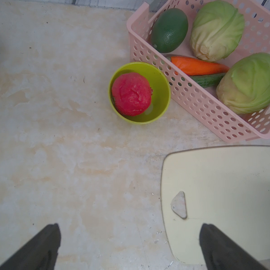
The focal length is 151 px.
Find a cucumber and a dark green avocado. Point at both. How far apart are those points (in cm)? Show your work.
Cucumber: at (208, 79), depth: about 30.5 cm
Dark green avocado: at (169, 30), depth: about 29.0 cm
Gap in the image plane: about 11.6 cm
Depth gap = 30.5 - 29.0 = 1.5 cm
Distance = sqrt(gap in the image plane^2 + depth gap^2) = sqrt(11.6^2 + 1.5^2) = 11.7 cm
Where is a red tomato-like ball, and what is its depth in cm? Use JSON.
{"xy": [131, 97], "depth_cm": 24.6}
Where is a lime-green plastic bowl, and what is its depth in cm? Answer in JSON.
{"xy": [161, 97], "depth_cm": 28.1}
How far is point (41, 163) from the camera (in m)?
0.28
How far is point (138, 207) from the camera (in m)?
0.28
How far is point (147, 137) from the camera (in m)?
0.30
